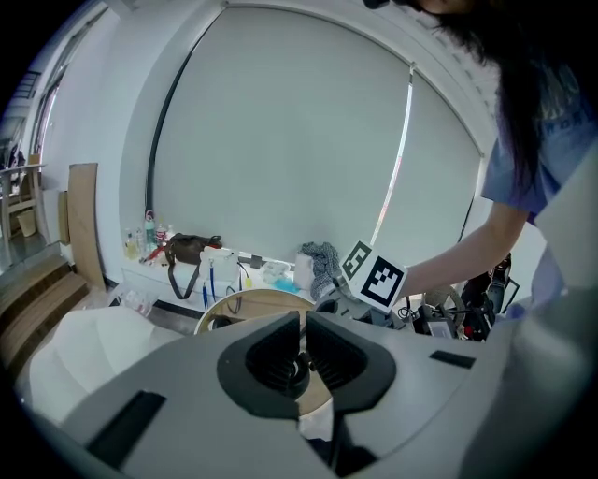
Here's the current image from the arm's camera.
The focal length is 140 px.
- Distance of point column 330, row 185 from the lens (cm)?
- I'd say 85.3 centimetres.
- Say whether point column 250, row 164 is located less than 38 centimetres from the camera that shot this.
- no
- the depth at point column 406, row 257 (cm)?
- Estimated at 117.2 centimetres.
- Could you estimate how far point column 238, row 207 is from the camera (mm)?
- That's 818 millimetres.
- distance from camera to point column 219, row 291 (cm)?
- Roughly 75.6 centimetres from the viewpoint.
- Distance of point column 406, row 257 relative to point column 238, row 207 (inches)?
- I get 58.9 inches.
